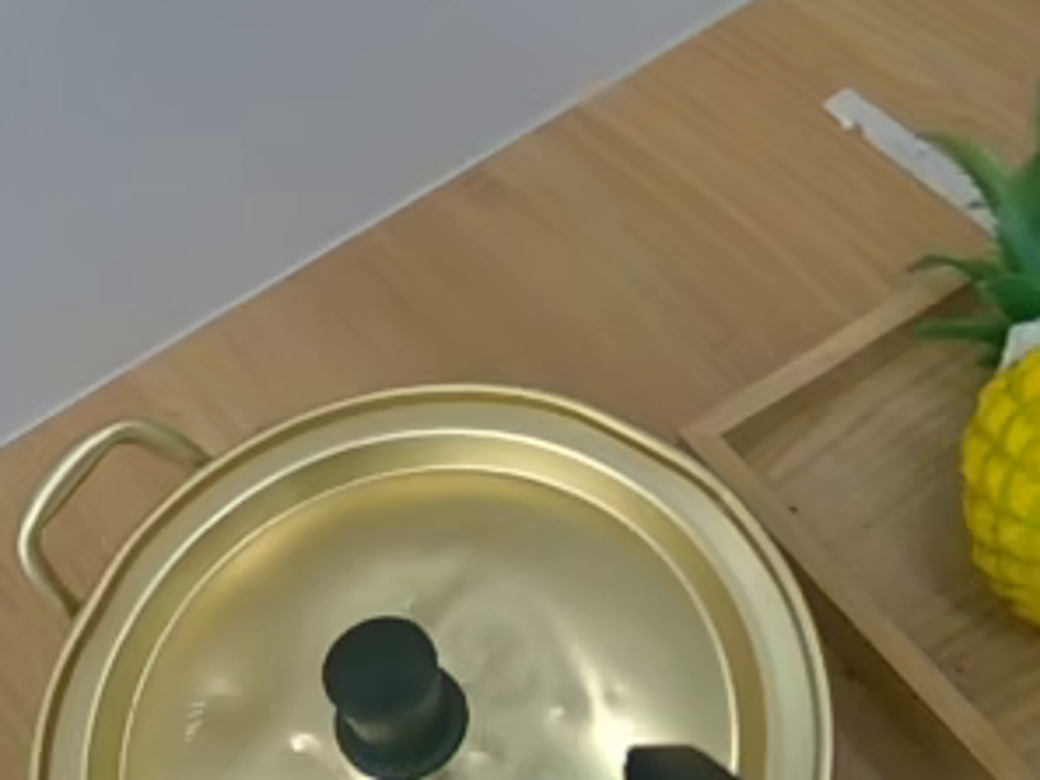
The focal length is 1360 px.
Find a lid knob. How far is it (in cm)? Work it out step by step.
Location: (404, 715)
Endpoints: (354, 626), (426, 770)
Apparent span = sqrt((426 - 354)**2 + (770 - 626)**2) = 161 px
Physical span ~ 3.3 cm
Depth = focal length * physical span / apparent span = 1360 * 3.3 / 161 = 27.9 cm
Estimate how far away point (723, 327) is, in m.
0.413
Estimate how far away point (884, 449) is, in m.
0.366
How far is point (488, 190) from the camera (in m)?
0.467
